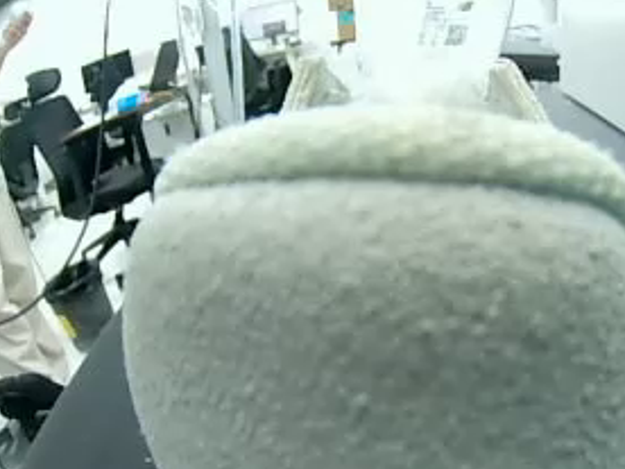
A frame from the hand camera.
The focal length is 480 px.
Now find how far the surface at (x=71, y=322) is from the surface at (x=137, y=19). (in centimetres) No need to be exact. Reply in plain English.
Between the surface at (x=137, y=19) and the surface at (x=71, y=322), the distance is 325 centimetres.

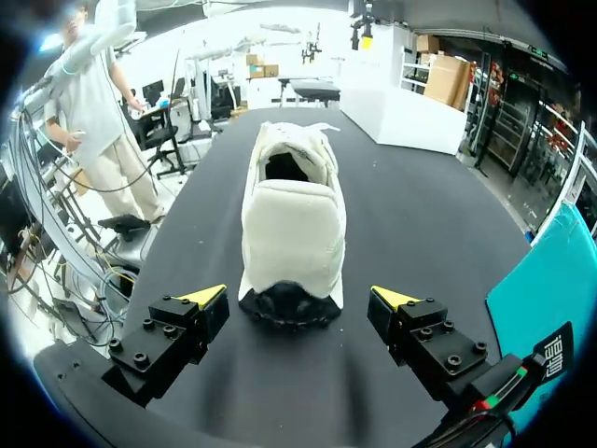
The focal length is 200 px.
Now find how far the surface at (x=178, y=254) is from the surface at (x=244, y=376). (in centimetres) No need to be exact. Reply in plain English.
Between the surface at (x=244, y=376) and the surface at (x=178, y=254), the distance is 15 centimetres.

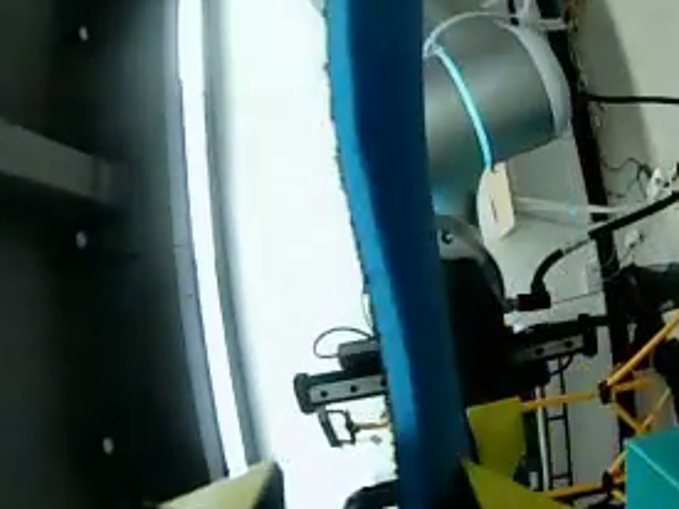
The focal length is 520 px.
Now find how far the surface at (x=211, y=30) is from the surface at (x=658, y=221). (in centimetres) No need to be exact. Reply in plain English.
Between the surface at (x=658, y=221) and the surface at (x=211, y=30), the distance is 322 centimetres.

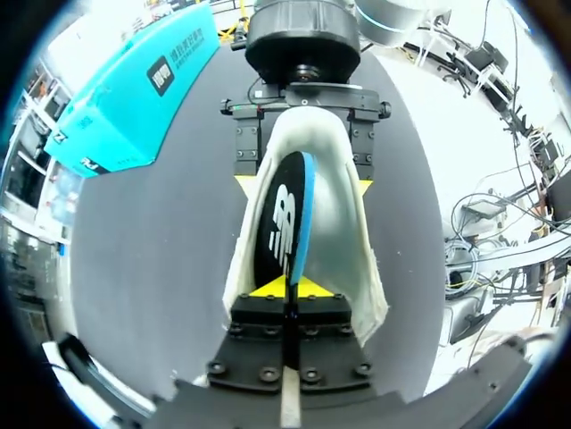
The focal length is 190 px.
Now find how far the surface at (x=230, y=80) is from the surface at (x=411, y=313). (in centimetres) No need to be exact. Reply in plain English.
Between the surface at (x=411, y=313) and the surface at (x=230, y=80), the distance is 45 centimetres.

